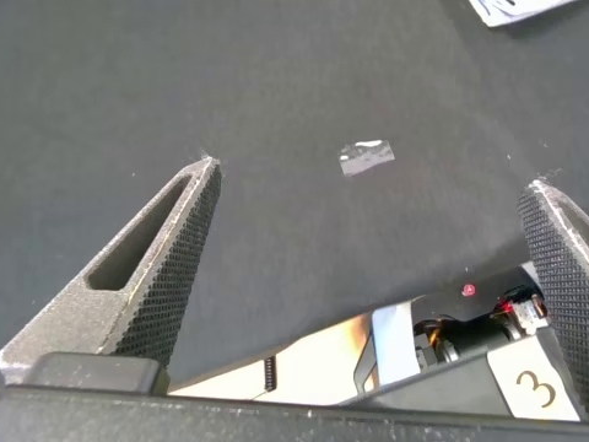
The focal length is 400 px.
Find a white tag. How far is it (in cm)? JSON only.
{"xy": [529, 381], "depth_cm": 34.4}
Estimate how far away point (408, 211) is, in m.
0.419
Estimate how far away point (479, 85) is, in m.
0.459
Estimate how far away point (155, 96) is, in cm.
46.4
